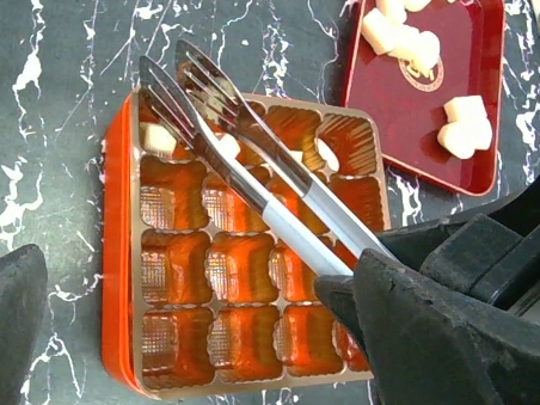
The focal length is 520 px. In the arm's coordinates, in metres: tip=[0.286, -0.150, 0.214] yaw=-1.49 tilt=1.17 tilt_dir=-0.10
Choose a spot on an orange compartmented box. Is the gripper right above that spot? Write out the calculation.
Orange compartmented box: pixel (232, 336)
Where the gripper would land: (78, 300)
Offset right in the image ≈ 0.098 m
Offset up in the image ≈ -0.022 m
Image right, in the arm's axes = (cos(yaw), sin(yaw)) = (cos(-1.49), sin(-1.49)) = (0.081, -0.997)
Image up, in the arm's axes = (-sin(yaw), cos(yaw)) = (0.997, 0.081)
Move = offset right · image right + offset up · image up = 0.098 · (0.081, -0.997) + (-0.022) · (0.997, 0.081) = (-0.014, -0.099) m
Goal = tip + move = (0.286, -0.150) + (-0.014, -0.099) = (0.272, -0.249) m
Distance to move = √((-0.014)² + (-0.099)²) = 0.100 m
Lined up (within 0.02 m)? 0.100 ≥ 0.02, so no
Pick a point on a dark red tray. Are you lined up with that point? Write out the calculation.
Dark red tray: pixel (400, 94)
Where the gripper would land: (78, 300)
Offset right in the image ≈ 0.272 m
Offset up in the image ≈ 0.188 m
Image right, in the arm's axes = (cos(yaw), sin(yaw)) = (cos(-1.49), sin(-1.49)) = (0.081, -0.997)
Image up, in the arm's axes = (-sin(yaw), cos(yaw)) = (0.997, 0.081)
Move = offset right · image right + offset up · image up = 0.272 · (0.081, -0.997) + 0.188 · (0.997, 0.081) = (0.209, -0.256) m
Goal = tip + move = (0.286, -0.150) + (0.209, -0.256) = (0.495, -0.406) m
Distance to move = √(0.209² + (-0.256)²) = 0.330 m
Lined up (within 0.02 m)? 0.330 ≥ 0.02, so no
